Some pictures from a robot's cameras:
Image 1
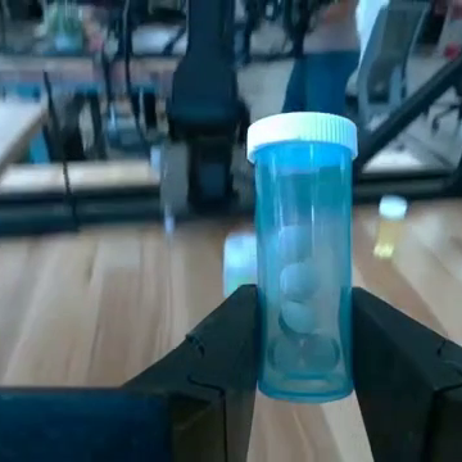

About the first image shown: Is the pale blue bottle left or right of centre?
Right.
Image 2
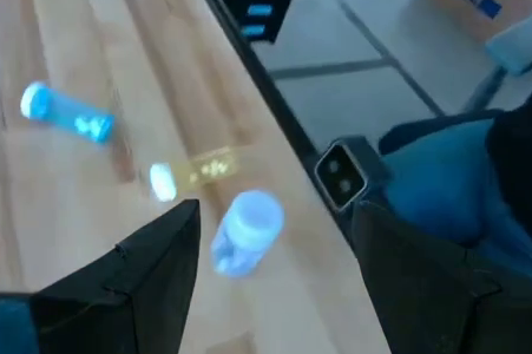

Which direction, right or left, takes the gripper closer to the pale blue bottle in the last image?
Left.
